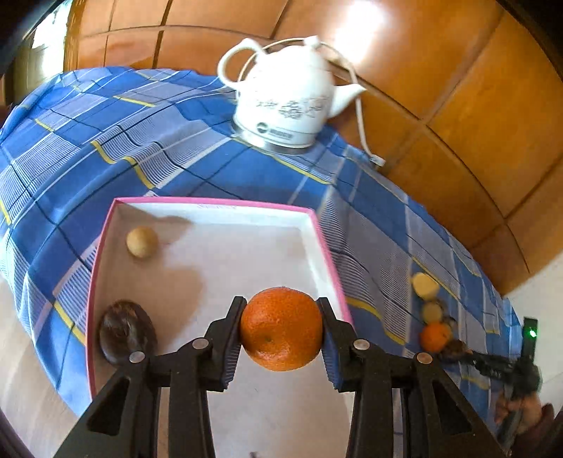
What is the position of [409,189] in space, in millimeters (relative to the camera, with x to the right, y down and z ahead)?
(328, -142, 461)

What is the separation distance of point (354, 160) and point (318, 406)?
426 mm

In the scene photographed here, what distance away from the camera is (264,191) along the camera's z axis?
25.2 centimetres

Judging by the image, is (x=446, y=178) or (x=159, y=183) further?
(x=446, y=178)

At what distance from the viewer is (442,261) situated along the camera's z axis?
352 mm

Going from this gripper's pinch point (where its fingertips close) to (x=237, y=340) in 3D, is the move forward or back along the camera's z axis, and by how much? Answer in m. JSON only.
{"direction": "back", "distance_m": 0.044}

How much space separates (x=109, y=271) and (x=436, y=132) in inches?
23.22

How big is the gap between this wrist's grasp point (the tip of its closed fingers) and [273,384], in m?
0.070

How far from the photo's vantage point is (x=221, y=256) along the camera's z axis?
0.595ft

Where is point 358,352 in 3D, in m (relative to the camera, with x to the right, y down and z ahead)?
(0.028, 0.039, 0.068)

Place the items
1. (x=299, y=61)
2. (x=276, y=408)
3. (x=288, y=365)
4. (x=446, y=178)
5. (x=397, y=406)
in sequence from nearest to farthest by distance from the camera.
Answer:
1. (x=288, y=365)
2. (x=276, y=408)
3. (x=397, y=406)
4. (x=299, y=61)
5. (x=446, y=178)

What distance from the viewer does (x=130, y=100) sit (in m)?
0.285

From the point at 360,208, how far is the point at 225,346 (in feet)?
0.953

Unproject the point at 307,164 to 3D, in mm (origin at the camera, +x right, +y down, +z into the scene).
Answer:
(44, -127, 321)

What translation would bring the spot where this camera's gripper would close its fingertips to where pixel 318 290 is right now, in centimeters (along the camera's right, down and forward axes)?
(3.6, 0.7, 6.2)

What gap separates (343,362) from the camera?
0.066 meters

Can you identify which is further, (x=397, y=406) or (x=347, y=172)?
(x=347, y=172)

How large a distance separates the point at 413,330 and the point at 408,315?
0.071 ft

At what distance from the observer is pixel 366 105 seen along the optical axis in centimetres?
37.2

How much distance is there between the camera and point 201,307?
15.2cm

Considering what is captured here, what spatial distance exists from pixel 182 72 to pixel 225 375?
68.2 cm

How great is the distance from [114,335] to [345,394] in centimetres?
18.0

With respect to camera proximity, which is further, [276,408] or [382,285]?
[382,285]

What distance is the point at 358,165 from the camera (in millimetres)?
405

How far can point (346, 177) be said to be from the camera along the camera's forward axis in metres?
0.345

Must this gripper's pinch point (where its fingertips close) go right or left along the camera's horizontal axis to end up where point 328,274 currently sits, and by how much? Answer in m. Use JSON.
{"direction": "right", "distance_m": 0.042}

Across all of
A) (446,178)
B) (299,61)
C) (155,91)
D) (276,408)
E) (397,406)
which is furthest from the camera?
(446,178)
